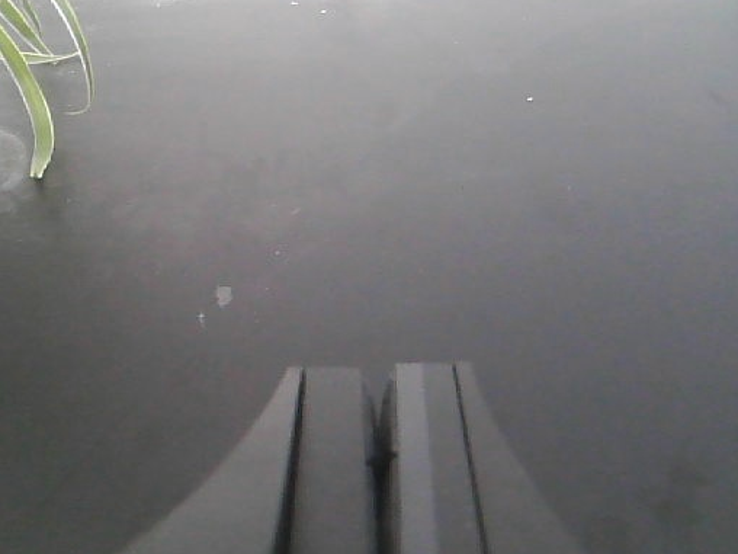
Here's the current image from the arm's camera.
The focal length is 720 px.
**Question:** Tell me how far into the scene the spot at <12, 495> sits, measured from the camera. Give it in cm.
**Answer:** 26.7 cm.

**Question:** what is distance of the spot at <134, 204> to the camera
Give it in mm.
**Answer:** 419 mm.

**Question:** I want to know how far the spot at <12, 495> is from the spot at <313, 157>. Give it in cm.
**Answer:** 26.1 cm.

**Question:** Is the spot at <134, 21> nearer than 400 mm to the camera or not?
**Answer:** No.

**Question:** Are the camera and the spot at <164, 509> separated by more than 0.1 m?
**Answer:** Yes.

